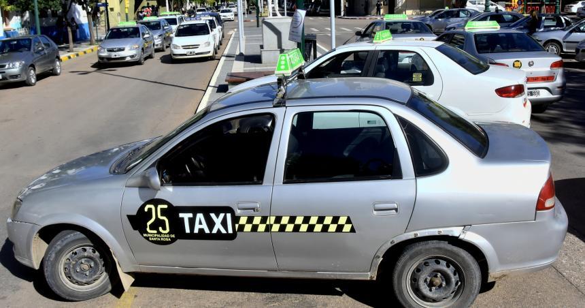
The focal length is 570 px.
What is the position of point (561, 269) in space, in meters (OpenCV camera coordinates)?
(2.34, 1.00, 5.00)

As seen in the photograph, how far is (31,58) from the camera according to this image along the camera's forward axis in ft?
62.9

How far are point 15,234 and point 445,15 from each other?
34.8 meters

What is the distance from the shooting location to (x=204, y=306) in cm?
459

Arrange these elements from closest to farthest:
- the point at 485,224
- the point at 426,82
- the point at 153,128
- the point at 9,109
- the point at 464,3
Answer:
1. the point at 485,224
2. the point at 426,82
3. the point at 153,128
4. the point at 9,109
5. the point at 464,3

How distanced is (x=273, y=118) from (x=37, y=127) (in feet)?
32.1

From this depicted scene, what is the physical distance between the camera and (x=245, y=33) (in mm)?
42406

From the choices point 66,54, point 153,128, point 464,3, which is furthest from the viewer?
point 464,3

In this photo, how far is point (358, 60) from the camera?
8461mm

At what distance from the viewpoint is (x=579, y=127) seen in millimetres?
10438

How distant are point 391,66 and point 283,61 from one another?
1.67 m

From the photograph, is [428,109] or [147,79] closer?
[428,109]

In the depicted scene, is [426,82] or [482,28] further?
[482,28]

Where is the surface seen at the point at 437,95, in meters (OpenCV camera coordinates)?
(2.03, -0.83, 8.08)

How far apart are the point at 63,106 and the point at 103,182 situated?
11.5 metres

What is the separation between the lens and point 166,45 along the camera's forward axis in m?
32.2

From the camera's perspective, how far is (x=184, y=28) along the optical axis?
2542cm

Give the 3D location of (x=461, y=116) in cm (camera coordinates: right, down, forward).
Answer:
(149, -33, 506)

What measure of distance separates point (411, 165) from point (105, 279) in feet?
8.73

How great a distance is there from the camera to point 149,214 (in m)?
4.35

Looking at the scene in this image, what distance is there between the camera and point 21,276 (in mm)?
5273

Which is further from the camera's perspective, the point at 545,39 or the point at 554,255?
the point at 545,39

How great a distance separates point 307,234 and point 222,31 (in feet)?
111
